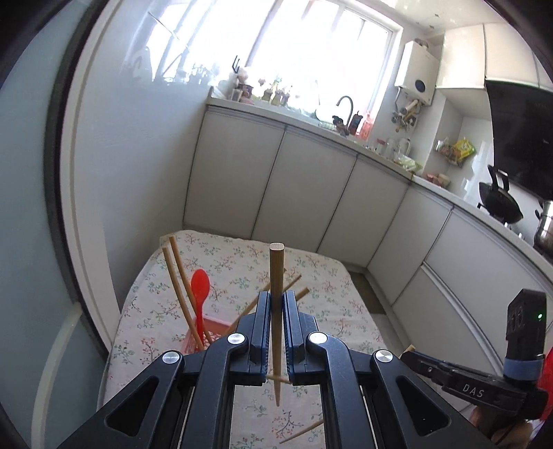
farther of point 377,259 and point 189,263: point 377,259
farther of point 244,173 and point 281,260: point 244,173
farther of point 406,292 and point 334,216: point 334,216
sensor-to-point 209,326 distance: 290 mm
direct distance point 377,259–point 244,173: 976 mm
